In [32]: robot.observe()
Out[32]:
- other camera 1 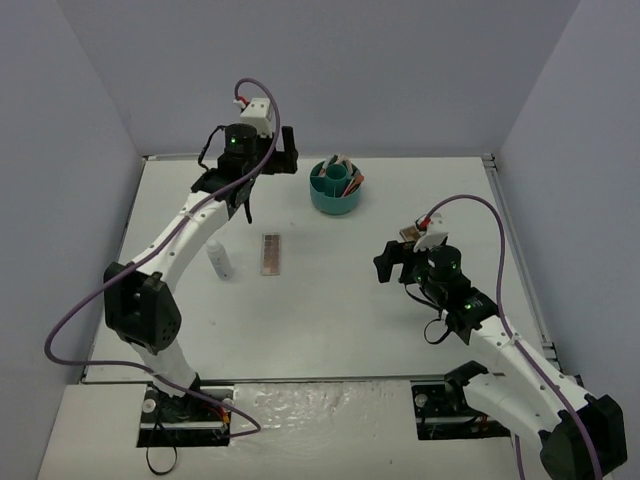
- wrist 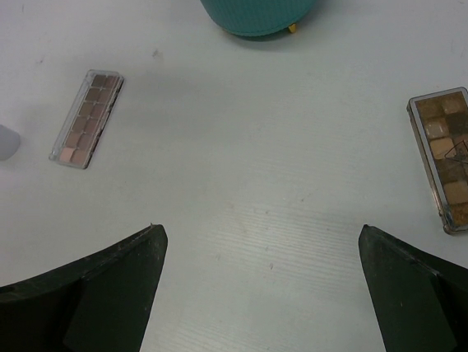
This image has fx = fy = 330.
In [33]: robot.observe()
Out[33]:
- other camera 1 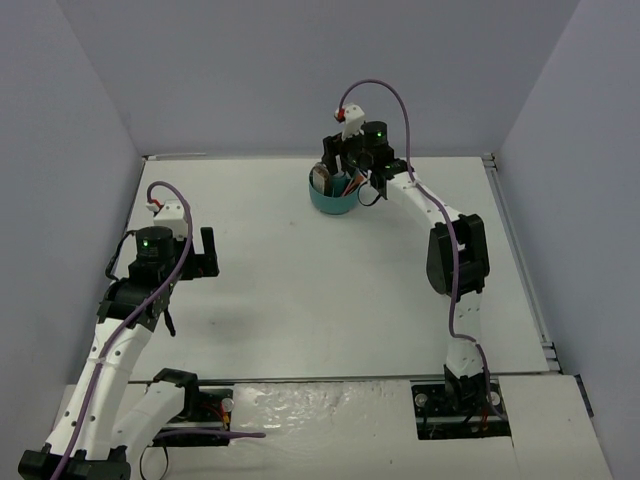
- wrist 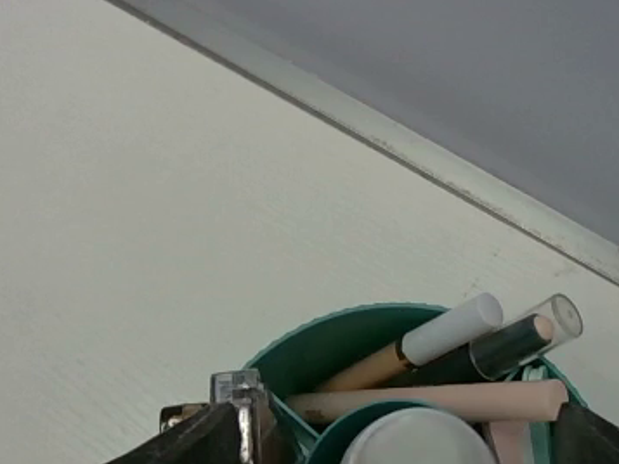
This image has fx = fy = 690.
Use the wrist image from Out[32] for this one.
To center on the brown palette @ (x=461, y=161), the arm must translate right.
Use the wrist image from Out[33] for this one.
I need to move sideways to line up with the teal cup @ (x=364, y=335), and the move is 0.011m to the left.
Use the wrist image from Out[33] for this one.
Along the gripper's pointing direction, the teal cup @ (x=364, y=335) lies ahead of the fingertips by 0.087m.
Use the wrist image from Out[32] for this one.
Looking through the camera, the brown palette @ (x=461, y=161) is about 0.279m away.
